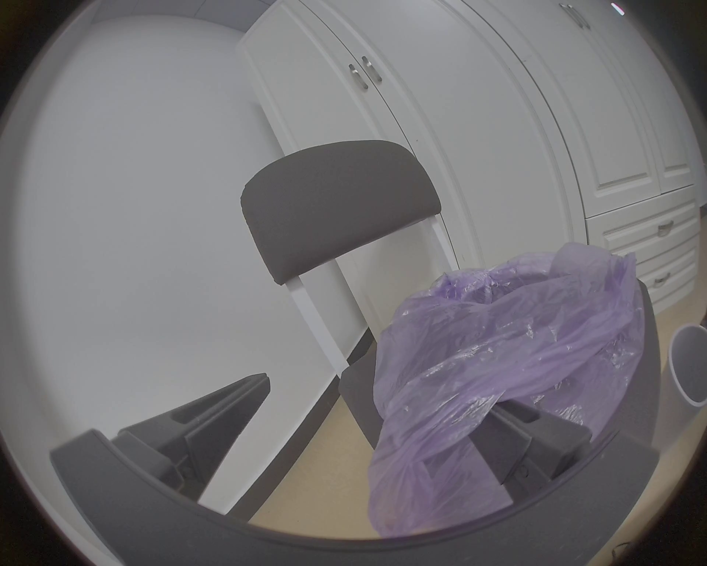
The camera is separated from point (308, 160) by 291 mm.
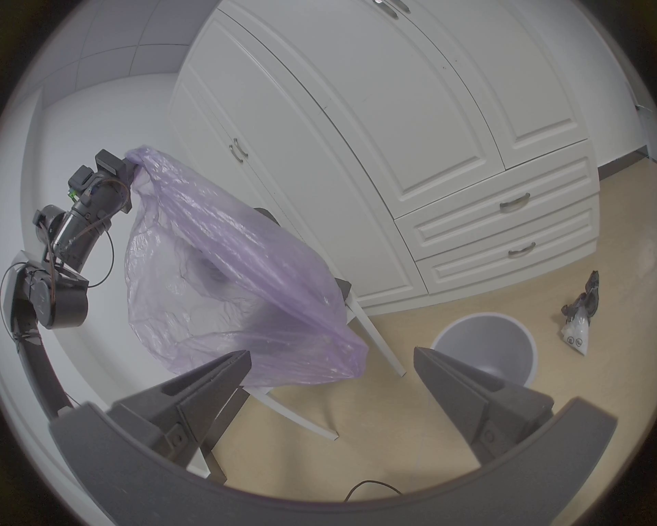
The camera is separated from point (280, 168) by 647 mm.
